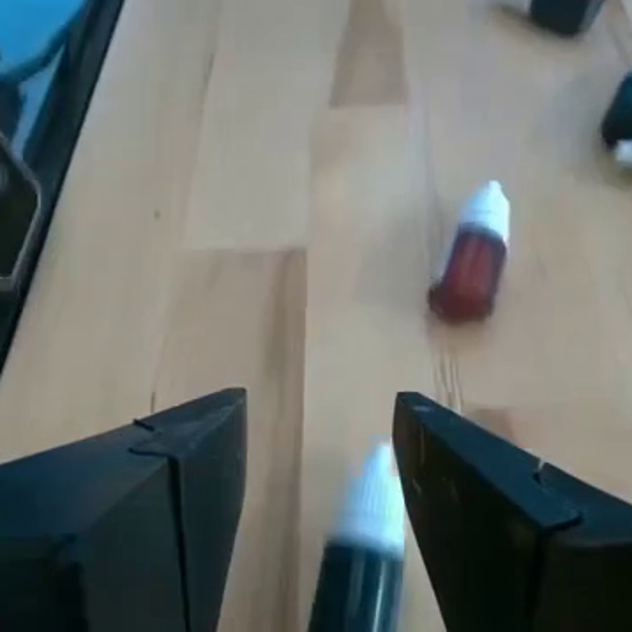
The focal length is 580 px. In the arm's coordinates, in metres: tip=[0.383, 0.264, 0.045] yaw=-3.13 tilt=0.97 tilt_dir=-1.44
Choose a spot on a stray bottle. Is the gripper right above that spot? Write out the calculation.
Stray bottle: pixel (465, 290)
Where the gripper would land: (348, 488)
Error right in the image ≈ 0.038 m
Error up in the image ≈ 0.051 m
Image right, in the arm's axes = (cos(yaw), sin(yaw)) = (cos(-3.13), sin(-3.13)) = (-1.000, -0.012)
Image up, in the arm's axes = (-sin(yaw), cos(yaw)) = (0.012, -1.000)
Move = error right × image right + error up × image up = 0.038 × (-1.000, -0.012) + 0.051 × (0.012, -1.000) = (-0.037, -0.051) m
New position = tip + move = (0.383, 0.264) + (-0.037, -0.051) = (0.346, 0.213) m
Distance to move = √((-0.037)² + (-0.051)²) = 0.063 m
Lined up (within 0.02 m)? 0.063 ≥ 0.02, so no
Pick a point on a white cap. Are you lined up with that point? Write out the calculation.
White cap: pixel (371, 519)
Where the gripper would land: (348, 488)
Error right in the image ≈ 0.006 m
Error up in the image ≈ -0.009 m
Image right, in the arm's axes = (cos(yaw), sin(yaw)) = (cos(-3.13), sin(-3.13)) = (-1.000, -0.012)
Image up, in the arm's axes = (-sin(yaw), cos(yaw)) = (0.012, -1.000)
Move = error right × image right + error up × image up = 0.006 × (-1.000, -0.012) + (-0.009) × (0.012, -1.000) = (-0.006, 0.009) m
New position = tip + move = (0.383, 0.264) + (-0.006, 0.009) = (0.377, 0.273) m
Distance to move = √((-0.006)² + 0.009²) = 0.011 m
Lined up (within 0.02 m)? 0.011 < 0.02, so yes
